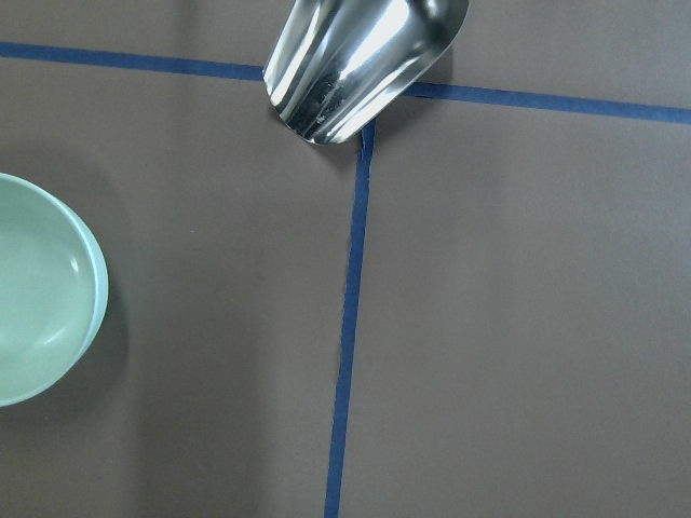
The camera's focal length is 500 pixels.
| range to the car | No car visible. |
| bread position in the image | Not in this picture. |
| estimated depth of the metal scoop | 32.0 cm. |
